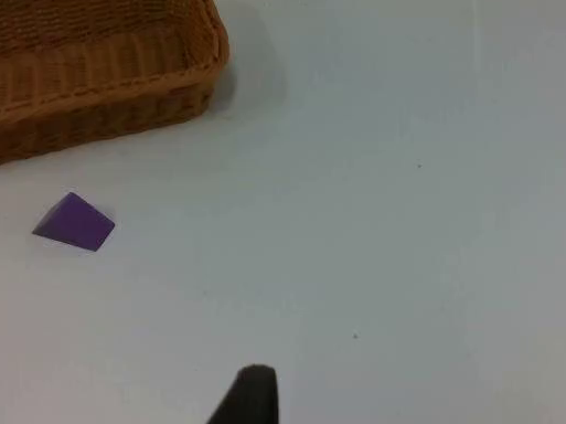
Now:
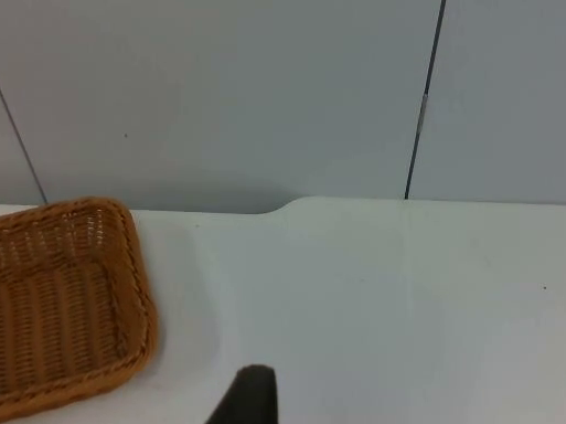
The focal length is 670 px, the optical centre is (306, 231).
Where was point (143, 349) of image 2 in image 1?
[216, 59]
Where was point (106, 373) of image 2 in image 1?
[181, 76]
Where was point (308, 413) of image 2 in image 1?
[375, 135]
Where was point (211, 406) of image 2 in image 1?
[280, 131]
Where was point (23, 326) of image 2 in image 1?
[102, 71]
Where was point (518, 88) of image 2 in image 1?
out of view
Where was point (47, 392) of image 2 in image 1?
[127, 88]
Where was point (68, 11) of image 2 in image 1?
out of view
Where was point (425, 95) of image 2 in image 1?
out of view
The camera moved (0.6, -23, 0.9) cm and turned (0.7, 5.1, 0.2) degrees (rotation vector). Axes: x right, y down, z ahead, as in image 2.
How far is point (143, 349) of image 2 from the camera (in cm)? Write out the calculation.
In image 1: (216, 59)
Lens distortion: small
Without the rotation = (216, 59) rotated by (-0.7, -5.1, -0.2) degrees = (154, 65)
Parallax in y = 65 − 349 = -284 px
Pixels from centre = 65 − 231 = -166 px
Depth = (focal length × move down − pixels from centre × move ahead) ÷ parallax = (670 × (-23) − (-166) × 0.9) ÷ (-284) = (-15410 − (-149.4)) ÷ (-284) = -15260.6 ÷ (-284) = 53.7 cm
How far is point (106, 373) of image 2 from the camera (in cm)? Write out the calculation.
In image 1: (181, 76)
Lens distortion: small
Without the rotation = (181, 76) rotated by (-0.7, -5.1, -0.2) degrees = (118, 82)
Parallax in y = 82 − 373 = -291 px
Pixels from centre = 82 − 231 = -149 px
Depth = (focal length × move down − pixels from centre × move ahead) ÷ parallax = (670 × (-23) − (-149) × 0.9) ÷ (-291) = (-15410 − (-134.1)) ÷ (-291) = -15275.9 ÷ (-291) = 52.5 cm
